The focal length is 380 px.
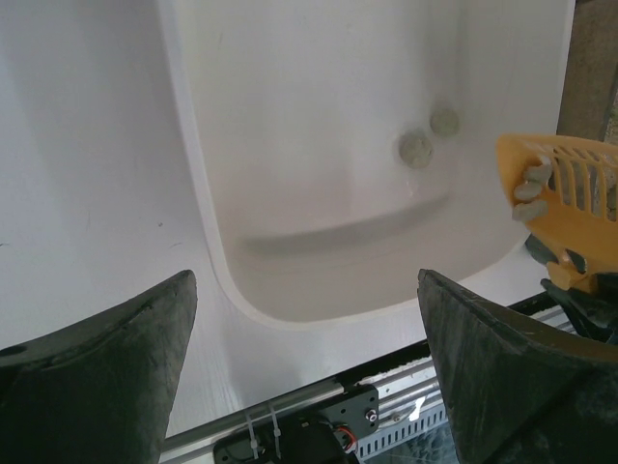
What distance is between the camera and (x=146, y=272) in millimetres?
318

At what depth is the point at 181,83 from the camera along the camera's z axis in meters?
0.212

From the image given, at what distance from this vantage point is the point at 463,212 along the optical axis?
434mm

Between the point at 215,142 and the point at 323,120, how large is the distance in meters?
0.101

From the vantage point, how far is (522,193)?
276mm

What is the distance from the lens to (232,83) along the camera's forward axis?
1.001 feet

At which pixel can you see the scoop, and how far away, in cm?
(570, 203), 26.1 cm

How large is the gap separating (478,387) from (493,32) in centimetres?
39.6

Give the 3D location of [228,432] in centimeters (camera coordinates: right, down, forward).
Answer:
(-8.9, 21.2, 39.5)

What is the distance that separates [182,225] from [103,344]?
247 mm

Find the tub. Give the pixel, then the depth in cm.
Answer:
(290, 290), 33.9 cm

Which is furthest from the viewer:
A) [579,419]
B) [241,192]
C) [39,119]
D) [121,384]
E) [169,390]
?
[241,192]

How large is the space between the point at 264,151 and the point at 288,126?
0.031 m

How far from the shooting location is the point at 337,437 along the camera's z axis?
0.410 m

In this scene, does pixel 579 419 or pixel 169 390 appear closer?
pixel 579 419

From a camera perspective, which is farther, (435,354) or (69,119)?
(69,119)

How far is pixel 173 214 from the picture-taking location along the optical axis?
314 millimetres

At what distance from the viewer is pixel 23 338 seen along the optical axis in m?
0.294

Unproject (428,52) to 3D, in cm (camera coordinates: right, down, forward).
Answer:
(11.6, -17.9, 37.1)
